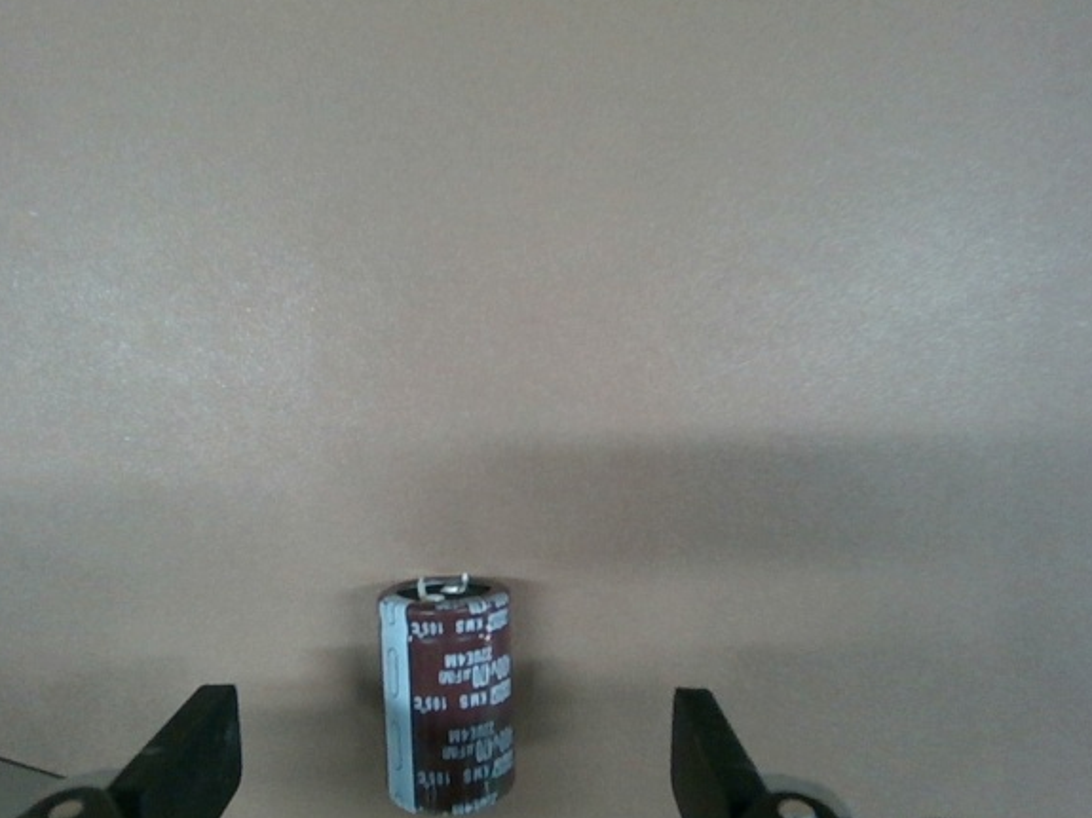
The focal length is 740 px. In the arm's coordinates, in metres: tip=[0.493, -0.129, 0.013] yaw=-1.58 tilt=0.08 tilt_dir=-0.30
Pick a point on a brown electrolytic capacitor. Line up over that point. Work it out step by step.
Brown electrolytic capacitor: pixel (452, 699)
Where the gripper would land: (455, 728)
Gap right in the image: about 0.000 m
Gap up in the image: about 0.009 m
Image right, in the arm's axes = (cos(yaw), sin(yaw)) = (cos(-1.58), sin(-1.58)) = (-0.009, -1.000)
Image up, in the arm's axes = (-sin(yaw), cos(yaw)) = (1.000, -0.009)
Move = gap right * image right + gap up * image up = 0.000 * (-0.009, -1.000) + 0.009 * (1.000, -0.009) = (0.009, 0.000) m
Target = tip + move = (0.493, -0.129) + (0.009, 0.000) = (0.502, -0.129) m
Distance to move = sqrt(0.009^2 + 0.000^2) = 0.009 m
Already lined up (within 0.02 m)? 0.009 < 0.02, so yes
